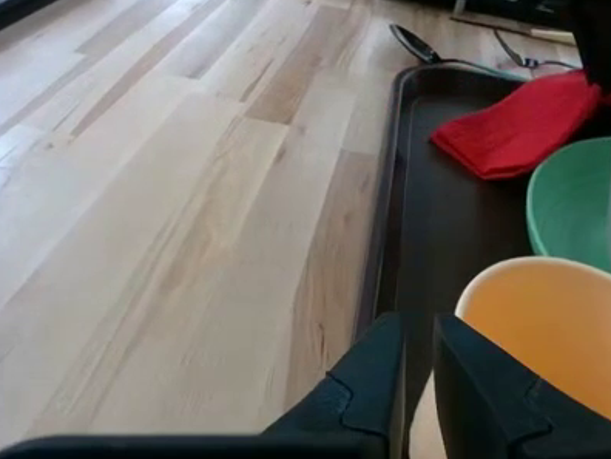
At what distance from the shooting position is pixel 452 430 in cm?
8.7

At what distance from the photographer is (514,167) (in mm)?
359

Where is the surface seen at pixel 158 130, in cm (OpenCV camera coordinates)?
(-10.7, -7.3, 39.3)

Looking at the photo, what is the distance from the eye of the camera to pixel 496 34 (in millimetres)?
617

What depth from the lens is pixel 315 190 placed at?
35.0 cm

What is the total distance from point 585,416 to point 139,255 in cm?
26.9

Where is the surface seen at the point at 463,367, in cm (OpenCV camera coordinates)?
(2.6, 2.2, 7.8)

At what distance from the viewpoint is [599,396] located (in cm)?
17.8

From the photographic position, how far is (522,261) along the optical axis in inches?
6.68

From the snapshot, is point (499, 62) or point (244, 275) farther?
point (499, 62)

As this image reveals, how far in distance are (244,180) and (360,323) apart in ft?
0.492

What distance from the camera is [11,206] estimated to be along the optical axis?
12.62 inches

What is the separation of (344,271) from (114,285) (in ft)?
0.405

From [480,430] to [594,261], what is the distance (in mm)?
272

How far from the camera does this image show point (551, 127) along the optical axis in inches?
14.24

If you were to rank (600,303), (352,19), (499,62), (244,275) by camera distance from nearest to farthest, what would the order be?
(600,303) → (244,275) → (499,62) → (352,19)

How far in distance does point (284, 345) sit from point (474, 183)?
0.202m

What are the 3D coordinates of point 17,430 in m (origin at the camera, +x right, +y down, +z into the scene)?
(-0.116, 0.082, 0.217)

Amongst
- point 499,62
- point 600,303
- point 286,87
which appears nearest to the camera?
point 600,303

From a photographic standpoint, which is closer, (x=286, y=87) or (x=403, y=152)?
(x=403, y=152)

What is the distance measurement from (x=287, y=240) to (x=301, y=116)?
0.151 metres

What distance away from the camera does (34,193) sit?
1.084 ft

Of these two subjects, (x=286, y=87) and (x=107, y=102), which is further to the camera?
(x=286, y=87)
